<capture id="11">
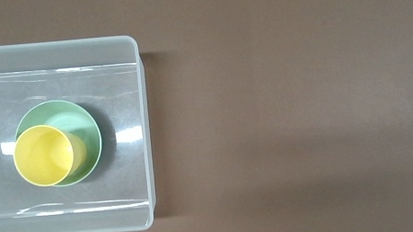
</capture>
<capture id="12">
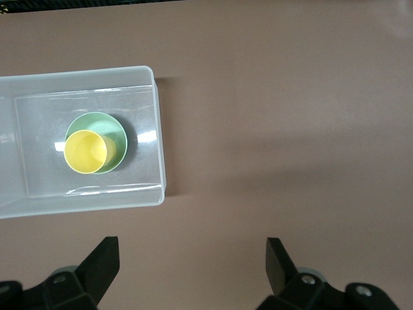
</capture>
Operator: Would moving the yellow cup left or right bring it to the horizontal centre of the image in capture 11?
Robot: Right
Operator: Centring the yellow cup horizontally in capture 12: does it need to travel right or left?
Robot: Right
